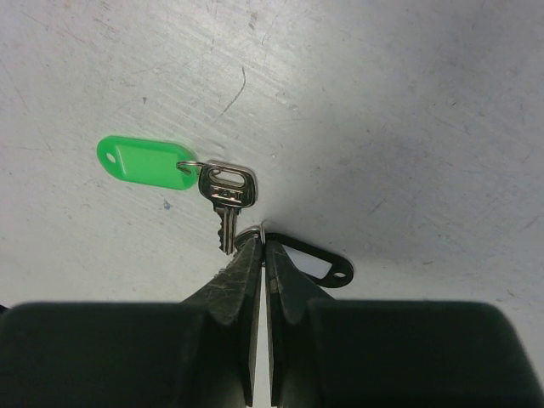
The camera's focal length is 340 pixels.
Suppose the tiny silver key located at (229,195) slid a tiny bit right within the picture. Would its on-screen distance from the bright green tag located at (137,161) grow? Yes.
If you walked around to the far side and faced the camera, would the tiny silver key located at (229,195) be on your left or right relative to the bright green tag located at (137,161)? Left.
